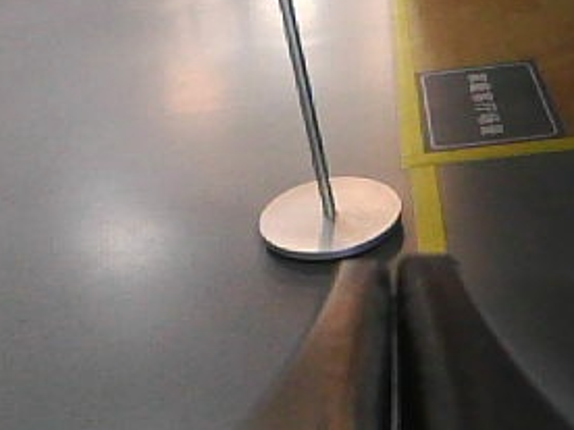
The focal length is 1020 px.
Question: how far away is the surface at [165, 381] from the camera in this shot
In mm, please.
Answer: roughly 1662mm

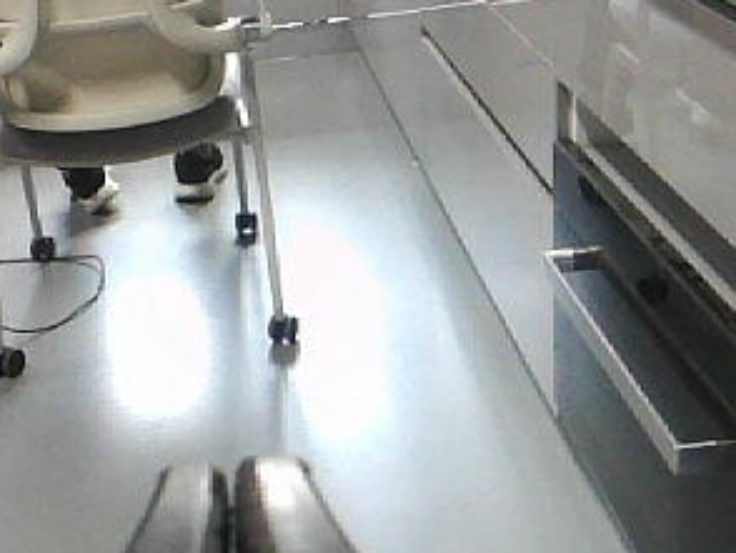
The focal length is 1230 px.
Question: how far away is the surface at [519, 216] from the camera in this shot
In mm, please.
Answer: roughly 1855mm

